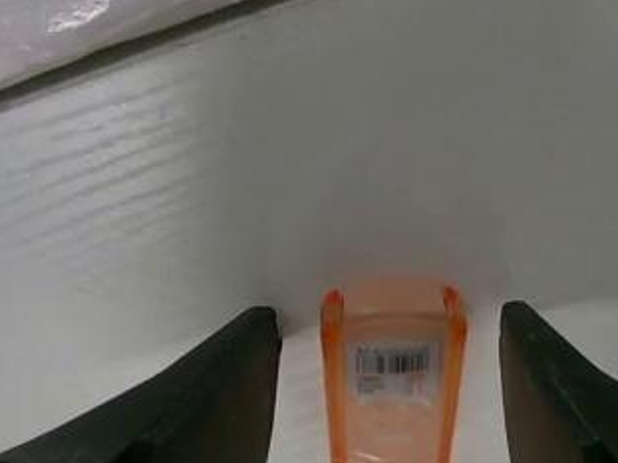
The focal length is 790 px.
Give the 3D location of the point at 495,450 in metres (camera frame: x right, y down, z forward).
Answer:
(0.042, 0.049, 0.174)

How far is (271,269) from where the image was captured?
5.91 inches

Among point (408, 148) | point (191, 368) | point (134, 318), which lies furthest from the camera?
point (134, 318)

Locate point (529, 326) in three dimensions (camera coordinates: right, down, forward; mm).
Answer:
(36, 16, 125)

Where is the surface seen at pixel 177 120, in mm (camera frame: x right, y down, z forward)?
(-21, -19, 135)

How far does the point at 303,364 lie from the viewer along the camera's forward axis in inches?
6.38

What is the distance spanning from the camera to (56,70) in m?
0.133

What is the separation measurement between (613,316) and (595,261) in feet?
0.049

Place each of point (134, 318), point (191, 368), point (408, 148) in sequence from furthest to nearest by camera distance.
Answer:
point (134, 318) → point (408, 148) → point (191, 368)

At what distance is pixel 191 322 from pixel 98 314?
1.8 centimetres

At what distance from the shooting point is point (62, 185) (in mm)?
142

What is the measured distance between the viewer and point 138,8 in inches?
4.86

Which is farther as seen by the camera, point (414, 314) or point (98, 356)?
point (98, 356)

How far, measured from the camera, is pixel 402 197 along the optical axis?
0.141 meters

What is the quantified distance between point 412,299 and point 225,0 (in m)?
0.061

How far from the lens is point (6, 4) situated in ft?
0.405

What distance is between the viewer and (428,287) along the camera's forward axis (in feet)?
0.480

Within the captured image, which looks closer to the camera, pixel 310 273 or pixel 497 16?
pixel 497 16

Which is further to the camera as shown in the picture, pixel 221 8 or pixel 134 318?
pixel 134 318

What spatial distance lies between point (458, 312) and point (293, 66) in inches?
2.17

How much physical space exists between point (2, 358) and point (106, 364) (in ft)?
0.065

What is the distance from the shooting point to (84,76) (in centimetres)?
13.3
